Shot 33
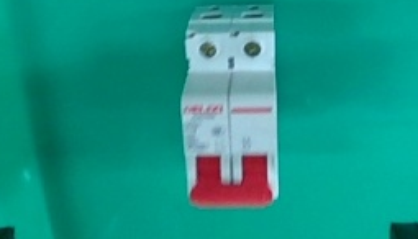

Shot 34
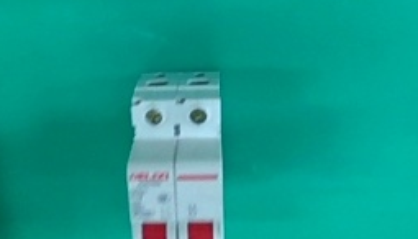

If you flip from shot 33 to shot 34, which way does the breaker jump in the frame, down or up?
down
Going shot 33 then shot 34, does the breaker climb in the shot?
no
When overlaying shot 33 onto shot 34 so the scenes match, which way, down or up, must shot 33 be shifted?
down
